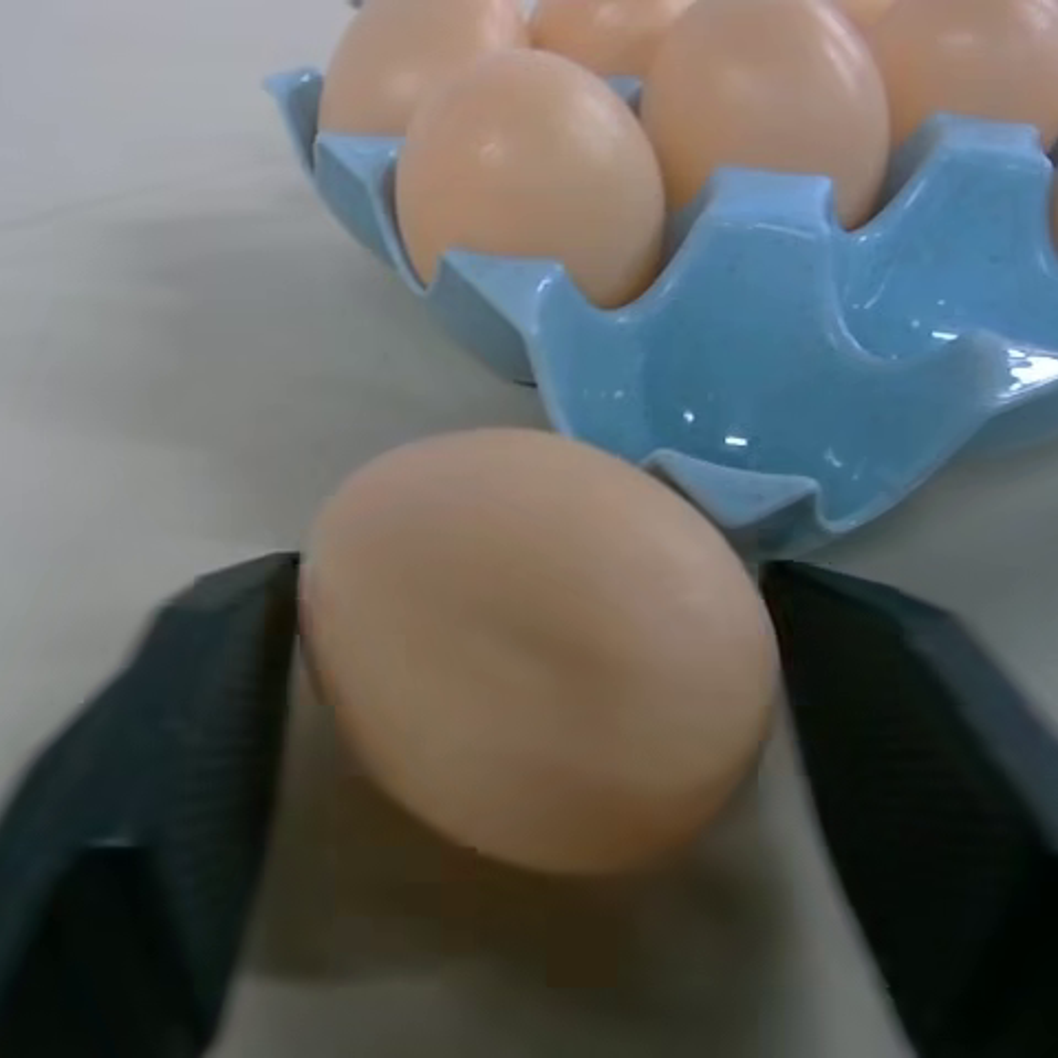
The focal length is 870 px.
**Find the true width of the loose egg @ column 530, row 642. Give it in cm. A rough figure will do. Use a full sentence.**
The loose egg @ column 530, row 642 is approximately 5cm in width.

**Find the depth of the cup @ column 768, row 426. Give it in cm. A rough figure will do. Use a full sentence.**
The cup @ column 768, row 426 sits 12cm from the camera.

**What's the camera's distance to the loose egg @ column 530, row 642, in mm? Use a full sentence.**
In camera coordinates, the loose egg @ column 530, row 642 has a depth of 75mm.

